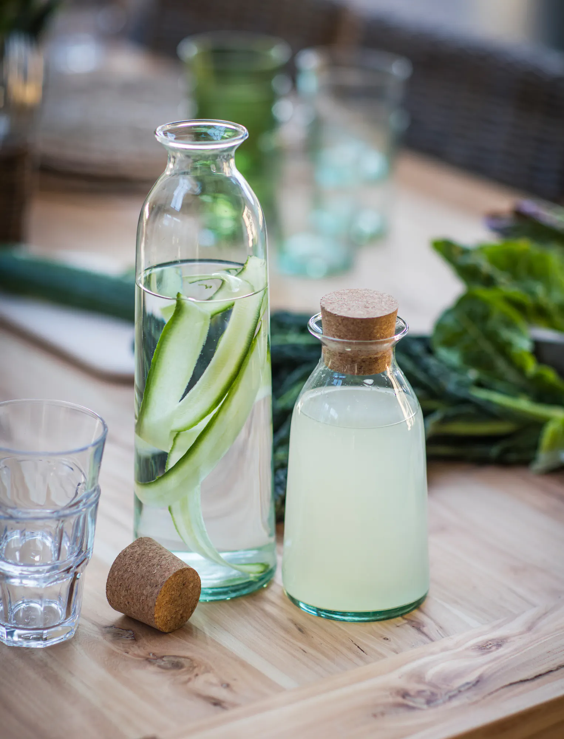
Determine the distance from the glass bottle with cork lid at column 355, row 471 to the loose cork stopper at column 153, row 585. Use centimetres.
~13.0cm
Let me know the depth of the loose cork stopper at column 153, row 585. Use centimetres.
~85.3cm
What is the depth value of the glass bottle with cork lid at column 355, row 471 in centimetres?
~85.3cm
Tell me the distance between the camera and the surface at column 405, row 529. Use centimetres.
~87.2cm
Say whether the surface at column 372, row 629 is located less than 41cm from the camera that shot this.
no
What's the distance from my viewpoint to the surface at column 369, row 591 in centimetres?
~87.5cm
